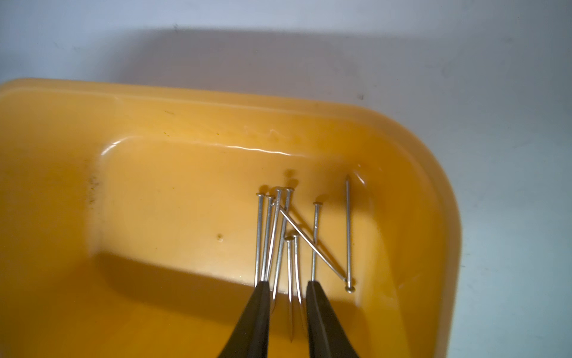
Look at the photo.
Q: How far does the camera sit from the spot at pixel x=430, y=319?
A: 85 mm
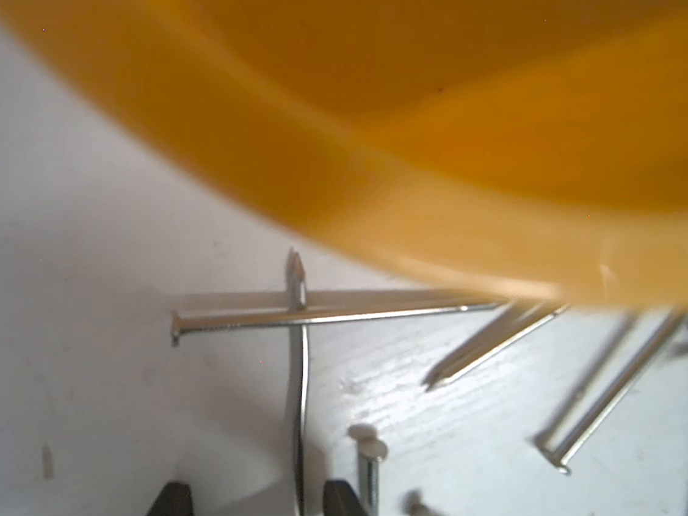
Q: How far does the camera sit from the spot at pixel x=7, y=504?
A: 72 mm
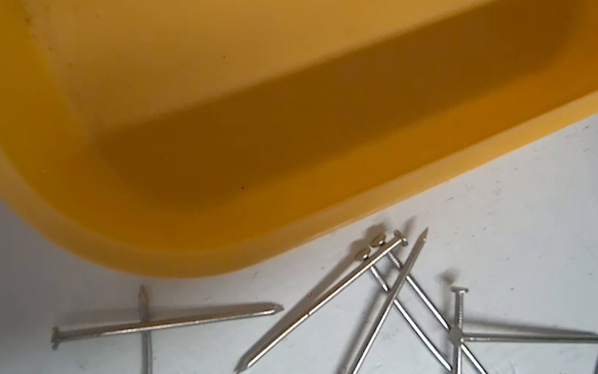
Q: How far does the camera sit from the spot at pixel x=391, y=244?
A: 183 mm
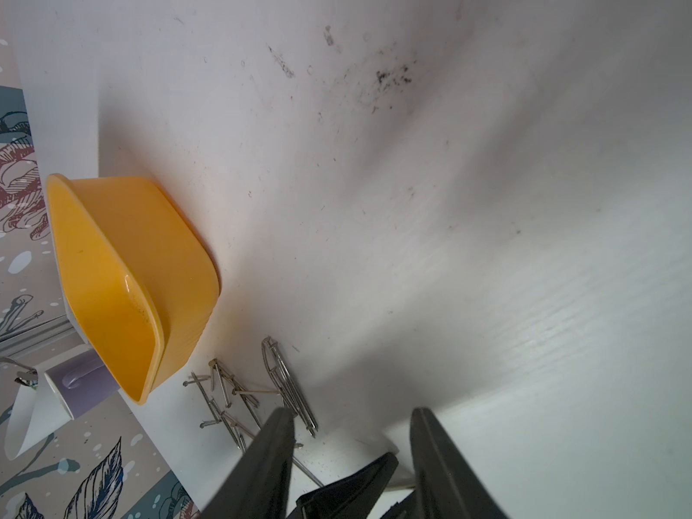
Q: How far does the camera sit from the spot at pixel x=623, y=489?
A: 138 mm
